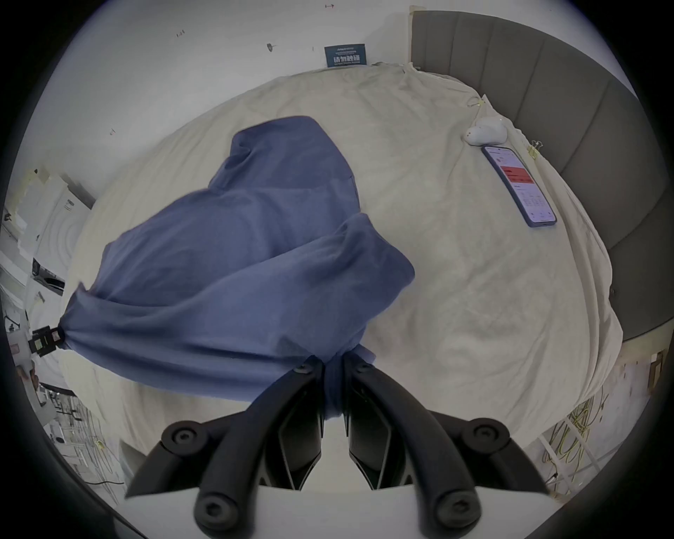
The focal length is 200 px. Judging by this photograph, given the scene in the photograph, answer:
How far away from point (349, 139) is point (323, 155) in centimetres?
6.5

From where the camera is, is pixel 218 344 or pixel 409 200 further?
pixel 409 200

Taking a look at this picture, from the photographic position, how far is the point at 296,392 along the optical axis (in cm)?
6.9

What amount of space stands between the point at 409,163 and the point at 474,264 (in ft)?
0.52

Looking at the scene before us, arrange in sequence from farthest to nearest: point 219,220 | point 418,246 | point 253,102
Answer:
point 253,102
point 219,220
point 418,246

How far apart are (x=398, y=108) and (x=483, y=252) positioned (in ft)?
1.08

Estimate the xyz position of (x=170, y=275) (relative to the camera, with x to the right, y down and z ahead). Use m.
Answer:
(-0.232, 0.008, 0.213)

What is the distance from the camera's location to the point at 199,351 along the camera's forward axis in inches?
6.51

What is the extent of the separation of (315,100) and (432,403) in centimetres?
59.3

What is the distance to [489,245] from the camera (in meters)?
0.19

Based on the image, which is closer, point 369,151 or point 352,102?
point 369,151

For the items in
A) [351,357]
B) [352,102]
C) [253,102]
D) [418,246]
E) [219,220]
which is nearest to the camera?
[351,357]

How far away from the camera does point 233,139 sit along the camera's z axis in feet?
0.89

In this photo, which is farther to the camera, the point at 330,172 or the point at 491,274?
the point at 330,172

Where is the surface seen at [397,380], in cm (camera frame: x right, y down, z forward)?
(5.4, 9.9, 15.6)

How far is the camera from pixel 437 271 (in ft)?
0.61

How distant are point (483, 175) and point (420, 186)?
0.380 ft

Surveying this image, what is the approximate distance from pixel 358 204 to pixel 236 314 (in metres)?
0.17

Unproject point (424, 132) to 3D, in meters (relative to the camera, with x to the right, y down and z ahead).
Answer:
(0.147, -0.231, 0.262)

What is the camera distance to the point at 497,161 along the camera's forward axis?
0.730 feet

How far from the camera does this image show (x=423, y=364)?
15.8 centimetres

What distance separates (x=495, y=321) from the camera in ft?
0.52

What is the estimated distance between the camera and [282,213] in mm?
220
